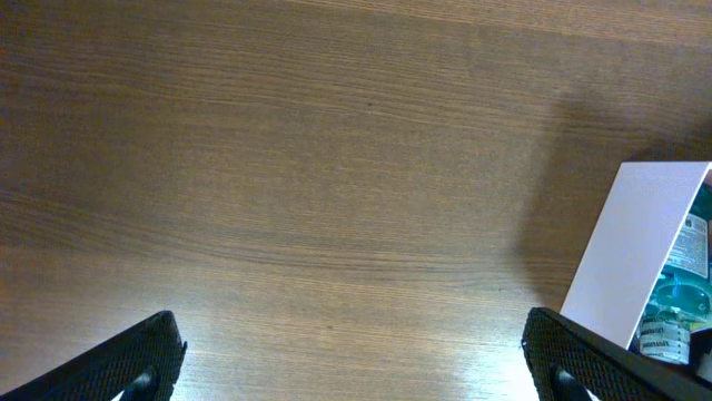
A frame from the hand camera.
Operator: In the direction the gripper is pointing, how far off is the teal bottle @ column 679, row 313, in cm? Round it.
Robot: 17 cm
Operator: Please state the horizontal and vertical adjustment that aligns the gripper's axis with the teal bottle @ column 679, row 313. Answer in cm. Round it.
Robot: right 28 cm, down 15 cm
